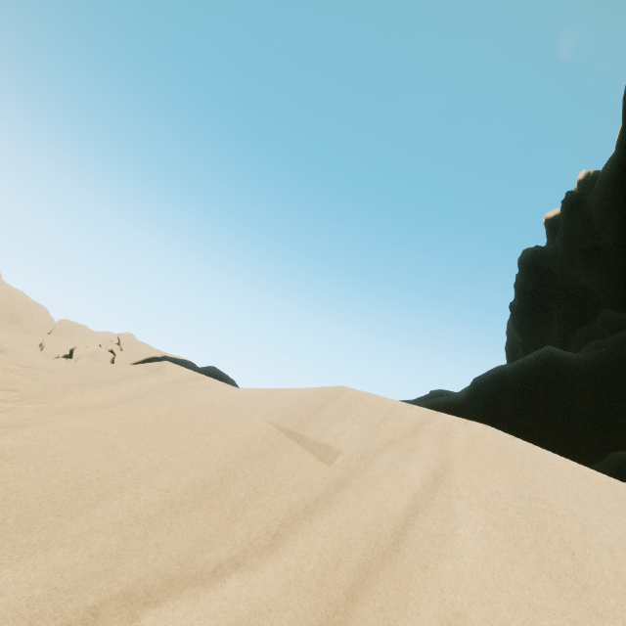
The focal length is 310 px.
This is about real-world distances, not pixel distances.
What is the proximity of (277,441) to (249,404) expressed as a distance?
2.25 ft

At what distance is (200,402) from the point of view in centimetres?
287

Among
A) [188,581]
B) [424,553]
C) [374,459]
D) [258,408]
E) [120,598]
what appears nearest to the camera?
[120,598]

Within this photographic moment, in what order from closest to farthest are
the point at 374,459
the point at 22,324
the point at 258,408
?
1. the point at 374,459
2. the point at 258,408
3. the point at 22,324

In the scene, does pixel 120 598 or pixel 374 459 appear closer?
pixel 120 598

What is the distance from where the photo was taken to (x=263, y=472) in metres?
2.07

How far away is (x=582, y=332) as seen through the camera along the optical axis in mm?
15984

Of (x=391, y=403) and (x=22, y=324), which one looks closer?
(x=391, y=403)

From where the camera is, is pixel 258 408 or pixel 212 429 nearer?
pixel 212 429

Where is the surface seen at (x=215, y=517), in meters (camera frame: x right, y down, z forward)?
(-0.55, 1.16, 1.77)

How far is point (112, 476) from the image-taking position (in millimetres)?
1782

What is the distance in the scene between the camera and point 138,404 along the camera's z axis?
102 inches

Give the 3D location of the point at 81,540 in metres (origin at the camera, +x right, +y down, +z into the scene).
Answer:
(-1.03, 1.02, 1.40)

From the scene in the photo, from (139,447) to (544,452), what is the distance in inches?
115

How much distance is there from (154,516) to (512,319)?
30.2 metres

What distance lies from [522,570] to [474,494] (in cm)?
44

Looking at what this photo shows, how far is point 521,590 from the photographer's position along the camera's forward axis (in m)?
1.52

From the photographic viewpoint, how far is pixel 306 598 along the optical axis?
1.44 meters

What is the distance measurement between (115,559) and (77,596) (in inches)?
7.2

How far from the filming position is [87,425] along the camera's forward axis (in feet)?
7.07

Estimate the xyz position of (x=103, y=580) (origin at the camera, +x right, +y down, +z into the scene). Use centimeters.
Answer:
(-85, 109, 127)

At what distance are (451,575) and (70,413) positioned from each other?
2.61 m

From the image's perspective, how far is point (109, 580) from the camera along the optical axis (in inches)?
50.3
